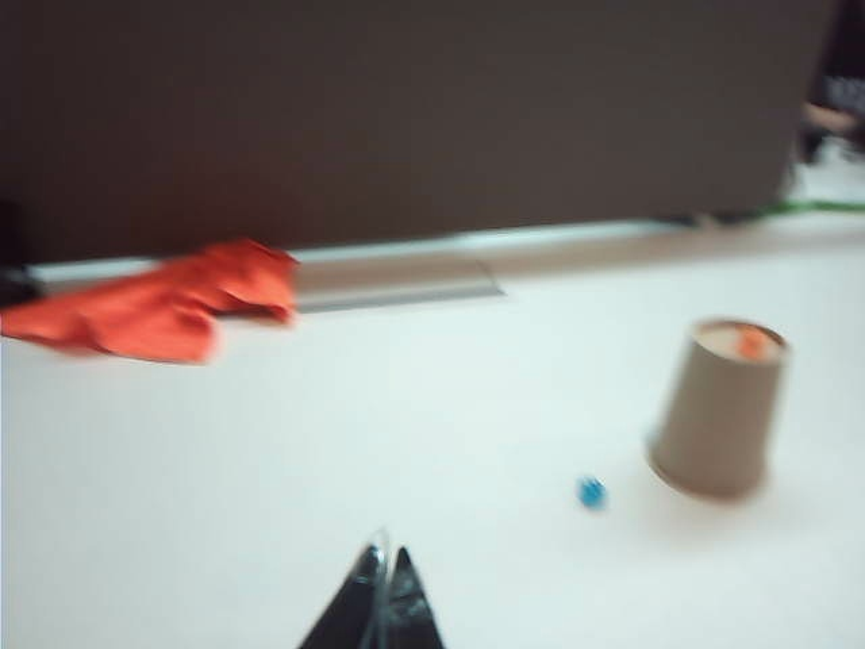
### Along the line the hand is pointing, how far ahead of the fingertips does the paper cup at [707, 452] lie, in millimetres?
The paper cup at [707, 452]: 211mm.

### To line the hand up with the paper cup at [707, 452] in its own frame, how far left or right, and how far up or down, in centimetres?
Move the gripper 15.8cm to the right and 15.6cm down.

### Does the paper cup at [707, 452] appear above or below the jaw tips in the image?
The paper cup at [707, 452] appears above the jaw tips in the image.

